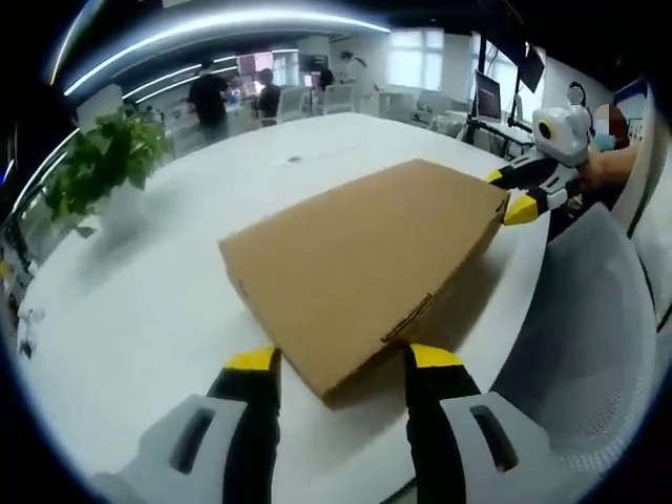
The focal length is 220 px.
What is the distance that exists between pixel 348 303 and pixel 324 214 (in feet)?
0.270

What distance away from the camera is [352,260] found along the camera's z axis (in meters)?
0.133

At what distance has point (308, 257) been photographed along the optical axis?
0.137m

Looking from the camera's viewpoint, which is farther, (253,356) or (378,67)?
(378,67)

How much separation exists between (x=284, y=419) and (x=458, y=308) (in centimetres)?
21.7

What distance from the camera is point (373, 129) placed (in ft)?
2.680

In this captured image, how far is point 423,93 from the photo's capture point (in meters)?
3.729

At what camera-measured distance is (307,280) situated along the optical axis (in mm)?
124

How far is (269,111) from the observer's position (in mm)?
2177

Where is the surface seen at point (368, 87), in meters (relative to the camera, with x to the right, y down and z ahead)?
(0.415, -2.823, 3.088)

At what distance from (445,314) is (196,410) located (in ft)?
0.792

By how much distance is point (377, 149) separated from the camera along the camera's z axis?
61.1cm

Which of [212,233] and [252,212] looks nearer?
[212,233]

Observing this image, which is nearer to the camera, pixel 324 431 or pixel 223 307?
pixel 324 431

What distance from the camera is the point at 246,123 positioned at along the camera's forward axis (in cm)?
240.2

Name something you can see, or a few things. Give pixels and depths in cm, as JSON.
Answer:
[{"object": "white table", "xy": [159, 316], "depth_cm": 21.1}, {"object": "closed brown cardboard shoe box", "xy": [362, 263], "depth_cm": 13.1}]

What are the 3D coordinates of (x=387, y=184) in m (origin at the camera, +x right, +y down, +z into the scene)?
(0.042, -0.064, 0.206)

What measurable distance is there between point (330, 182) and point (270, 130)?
0.662 m
